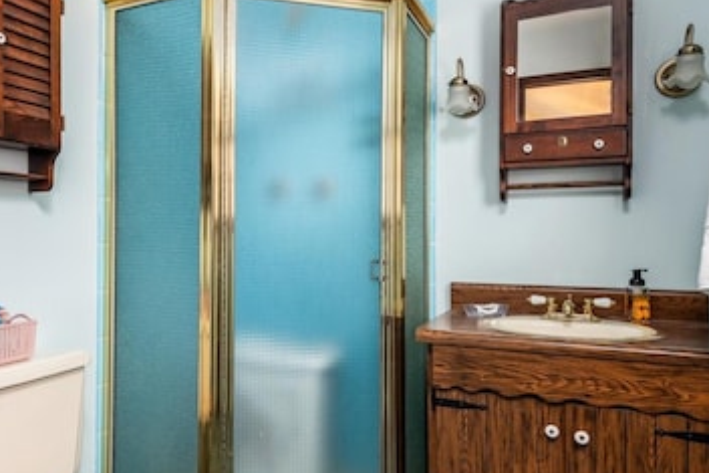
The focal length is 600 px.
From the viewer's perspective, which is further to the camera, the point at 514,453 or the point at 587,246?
the point at 587,246

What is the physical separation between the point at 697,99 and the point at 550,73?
460 mm

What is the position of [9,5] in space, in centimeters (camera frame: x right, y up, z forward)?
(-92, 62, 145)

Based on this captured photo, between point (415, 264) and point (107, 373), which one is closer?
point (107, 373)

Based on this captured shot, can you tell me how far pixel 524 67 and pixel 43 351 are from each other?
196 cm

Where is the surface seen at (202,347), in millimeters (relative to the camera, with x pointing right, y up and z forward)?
(-476, -345, 1794)

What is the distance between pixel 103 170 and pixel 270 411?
38.3 inches

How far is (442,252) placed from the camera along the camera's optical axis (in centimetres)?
247

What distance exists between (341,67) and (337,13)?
17 centimetres

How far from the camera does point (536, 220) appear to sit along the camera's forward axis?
239cm

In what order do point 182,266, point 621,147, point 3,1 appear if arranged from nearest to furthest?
point 3,1
point 182,266
point 621,147

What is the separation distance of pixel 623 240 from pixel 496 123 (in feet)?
2.00

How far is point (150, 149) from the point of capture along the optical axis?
1.88 meters

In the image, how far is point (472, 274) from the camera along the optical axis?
8.04 ft

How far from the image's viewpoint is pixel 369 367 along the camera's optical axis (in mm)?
2013

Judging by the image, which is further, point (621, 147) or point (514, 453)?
point (621, 147)

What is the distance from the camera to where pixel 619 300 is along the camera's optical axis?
90.2 inches

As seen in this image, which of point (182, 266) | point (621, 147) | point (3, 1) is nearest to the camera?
point (3, 1)

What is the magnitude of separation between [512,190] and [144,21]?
1.47 meters

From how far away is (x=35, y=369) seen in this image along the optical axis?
1.40m

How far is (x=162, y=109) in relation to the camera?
186 centimetres

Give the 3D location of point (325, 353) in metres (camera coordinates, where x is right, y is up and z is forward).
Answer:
(-0.11, -0.38, 1.95)

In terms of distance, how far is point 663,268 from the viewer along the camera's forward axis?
2286 millimetres
